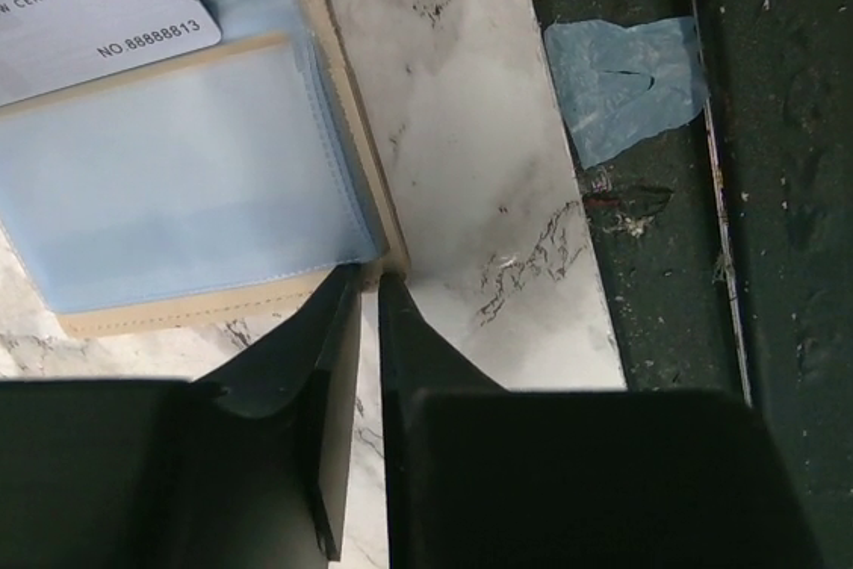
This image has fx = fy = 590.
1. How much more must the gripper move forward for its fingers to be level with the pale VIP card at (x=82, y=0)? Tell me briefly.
It's 0.025 meters.
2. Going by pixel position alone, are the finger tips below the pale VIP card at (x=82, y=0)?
Yes.
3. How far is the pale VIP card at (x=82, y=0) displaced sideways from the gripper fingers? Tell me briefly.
Best guess: 0.055 meters to the left.
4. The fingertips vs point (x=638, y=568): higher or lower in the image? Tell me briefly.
The fingertips are higher in the image.
